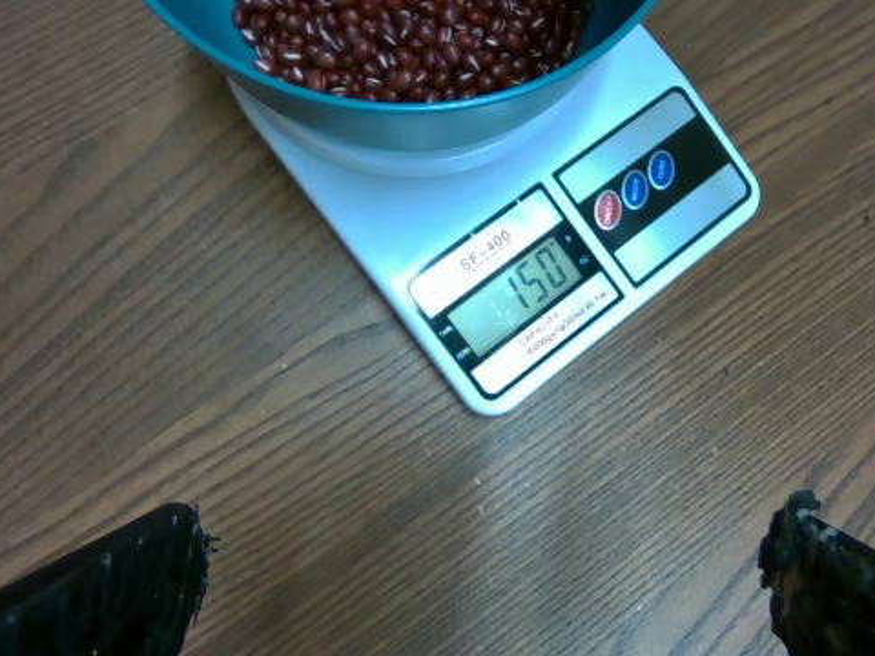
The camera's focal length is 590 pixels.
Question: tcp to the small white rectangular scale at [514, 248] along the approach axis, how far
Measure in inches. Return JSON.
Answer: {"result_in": 5.8}

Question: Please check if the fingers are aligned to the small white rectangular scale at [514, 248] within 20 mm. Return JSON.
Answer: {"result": true}

